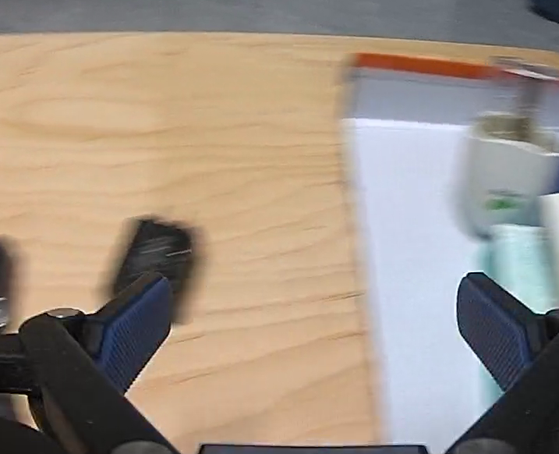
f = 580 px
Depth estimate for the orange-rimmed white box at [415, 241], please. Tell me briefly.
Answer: In camera coordinates, the orange-rimmed white box at [415, 241] has a depth of 29.9 centimetres.
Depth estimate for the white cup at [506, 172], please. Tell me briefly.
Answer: In camera coordinates, the white cup at [506, 172] has a depth of 26.9 centimetres.
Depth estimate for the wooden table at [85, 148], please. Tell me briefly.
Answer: In camera coordinates, the wooden table at [85, 148] has a depth of 32.8 centimetres.
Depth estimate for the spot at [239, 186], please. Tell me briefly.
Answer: In camera coordinates, the spot at [239, 186] has a depth of 31.8 centimetres.
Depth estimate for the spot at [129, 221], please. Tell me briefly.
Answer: In camera coordinates, the spot at [129, 221] has a depth of 29.5 centimetres.
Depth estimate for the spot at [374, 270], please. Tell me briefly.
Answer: In camera coordinates, the spot at [374, 270] has a depth of 28.5 centimetres.
